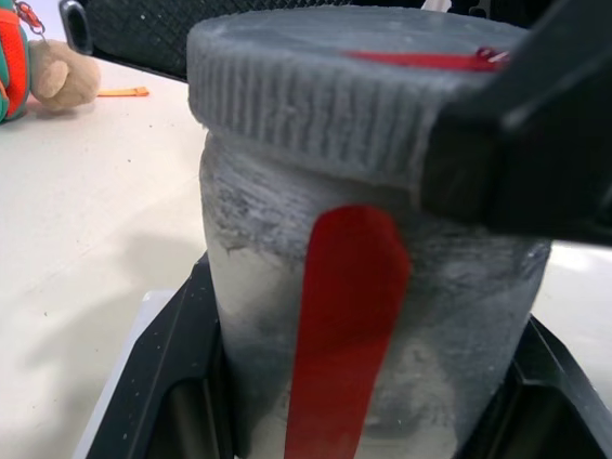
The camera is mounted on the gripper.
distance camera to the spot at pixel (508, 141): 4.5 cm
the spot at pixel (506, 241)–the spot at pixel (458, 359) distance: 1.6 cm
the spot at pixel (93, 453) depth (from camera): 5.2 cm
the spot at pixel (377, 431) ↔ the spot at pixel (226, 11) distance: 7.1 cm
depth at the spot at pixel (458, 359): 5.6 cm
